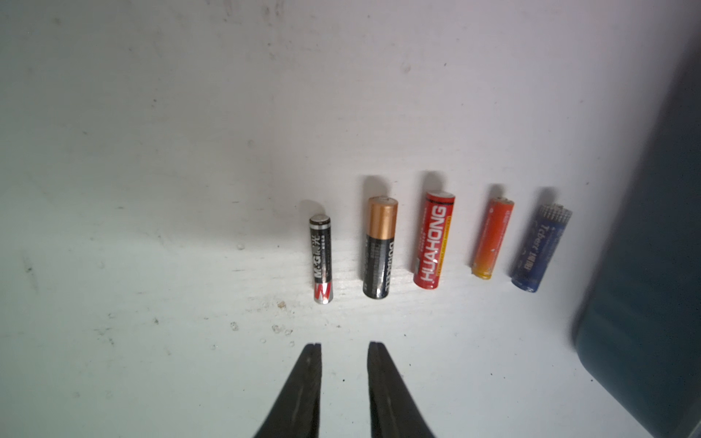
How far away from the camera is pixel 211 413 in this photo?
0.148 m

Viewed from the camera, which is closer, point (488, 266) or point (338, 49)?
point (338, 49)

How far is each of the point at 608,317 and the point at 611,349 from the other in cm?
1.9

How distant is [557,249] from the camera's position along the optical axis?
0.496ft

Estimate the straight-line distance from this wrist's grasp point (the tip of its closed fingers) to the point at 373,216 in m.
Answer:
0.055

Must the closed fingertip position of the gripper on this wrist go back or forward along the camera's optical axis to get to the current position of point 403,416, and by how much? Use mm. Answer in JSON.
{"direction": "back", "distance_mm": 35}

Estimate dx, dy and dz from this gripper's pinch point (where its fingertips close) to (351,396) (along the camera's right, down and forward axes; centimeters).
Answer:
(0.3, 6.2, 6.8)

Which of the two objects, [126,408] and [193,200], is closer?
[193,200]

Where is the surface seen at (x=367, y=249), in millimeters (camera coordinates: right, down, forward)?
(10, 15, 120)

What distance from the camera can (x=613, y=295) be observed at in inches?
6.24

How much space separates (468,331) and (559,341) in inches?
3.17

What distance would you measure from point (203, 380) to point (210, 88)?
0.144 m

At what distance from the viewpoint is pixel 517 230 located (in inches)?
5.56

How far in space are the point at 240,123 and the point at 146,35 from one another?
0.040 meters

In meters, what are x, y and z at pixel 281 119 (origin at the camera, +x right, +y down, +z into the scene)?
(-0.028, -0.038, 0.103)

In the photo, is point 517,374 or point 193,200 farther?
point 517,374

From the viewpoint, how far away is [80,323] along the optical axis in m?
0.117

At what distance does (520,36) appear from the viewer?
0.352 ft

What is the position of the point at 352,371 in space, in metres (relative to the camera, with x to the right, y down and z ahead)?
(0.003, 0.092, 0.155)

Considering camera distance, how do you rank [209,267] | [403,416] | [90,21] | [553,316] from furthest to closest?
[553,316], [209,267], [90,21], [403,416]

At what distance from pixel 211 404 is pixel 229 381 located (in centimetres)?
1.9

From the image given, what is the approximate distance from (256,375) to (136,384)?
0.062m

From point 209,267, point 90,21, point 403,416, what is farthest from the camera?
point 209,267

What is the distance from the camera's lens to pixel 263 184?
0.361 feet

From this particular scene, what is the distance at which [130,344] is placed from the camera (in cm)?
12.4

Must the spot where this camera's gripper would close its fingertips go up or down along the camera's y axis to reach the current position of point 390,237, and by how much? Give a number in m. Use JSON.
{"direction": "up", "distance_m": 0.041}

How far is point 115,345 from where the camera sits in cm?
12.3
